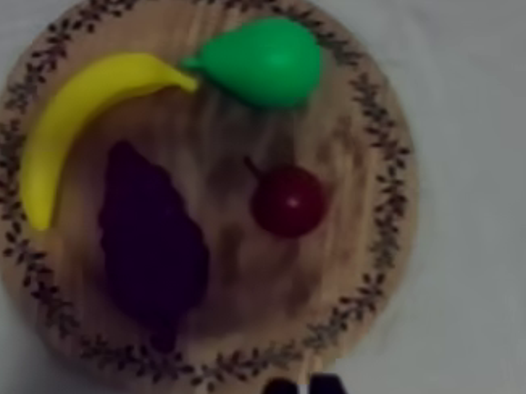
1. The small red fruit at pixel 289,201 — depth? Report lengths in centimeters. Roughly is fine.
I'd say 39 cm.
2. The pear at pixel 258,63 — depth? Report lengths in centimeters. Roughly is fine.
I'd say 38 cm.
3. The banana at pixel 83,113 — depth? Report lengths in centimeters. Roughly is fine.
I'd say 37 cm.
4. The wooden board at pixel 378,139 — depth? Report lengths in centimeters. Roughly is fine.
I'd say 45 cm.
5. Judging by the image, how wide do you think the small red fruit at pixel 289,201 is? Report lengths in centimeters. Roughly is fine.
Maybe 5 cm.
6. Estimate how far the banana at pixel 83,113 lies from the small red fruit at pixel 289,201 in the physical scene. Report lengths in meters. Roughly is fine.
I get 0.15 m.
